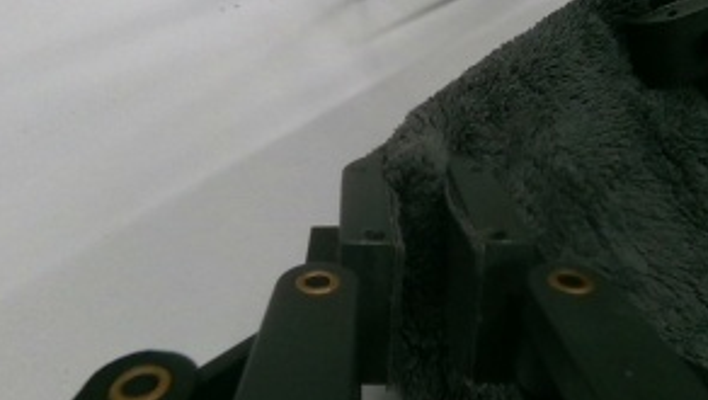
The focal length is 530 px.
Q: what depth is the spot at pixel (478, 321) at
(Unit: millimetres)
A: Roughly 76 mm from the viewpoint.
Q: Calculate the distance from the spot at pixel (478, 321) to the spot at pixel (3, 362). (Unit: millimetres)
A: Just about 121 mm.
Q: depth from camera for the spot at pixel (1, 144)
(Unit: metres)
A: 0.160 m or so.
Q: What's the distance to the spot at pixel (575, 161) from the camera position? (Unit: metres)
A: Depth: 0.145 m.
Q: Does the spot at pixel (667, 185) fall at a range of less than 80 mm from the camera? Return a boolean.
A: false
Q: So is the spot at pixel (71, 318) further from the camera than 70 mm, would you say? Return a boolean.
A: true
